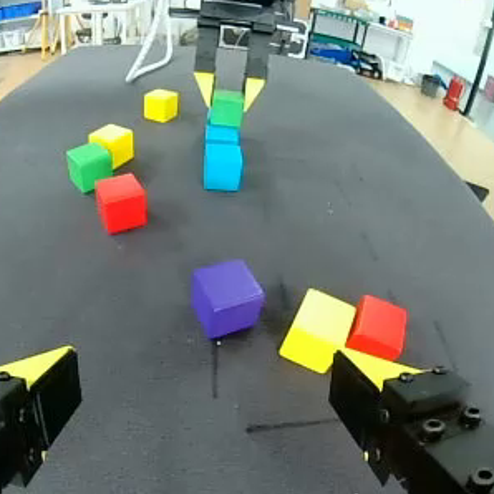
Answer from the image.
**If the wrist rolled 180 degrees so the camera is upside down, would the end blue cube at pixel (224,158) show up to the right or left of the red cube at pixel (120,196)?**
left

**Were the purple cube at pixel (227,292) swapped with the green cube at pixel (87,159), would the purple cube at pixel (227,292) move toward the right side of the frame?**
no

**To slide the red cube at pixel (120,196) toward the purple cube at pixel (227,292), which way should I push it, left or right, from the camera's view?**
right

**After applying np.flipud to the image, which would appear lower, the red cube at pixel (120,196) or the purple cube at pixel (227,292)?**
the red cube

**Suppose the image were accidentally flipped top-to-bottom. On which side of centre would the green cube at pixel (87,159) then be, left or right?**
left

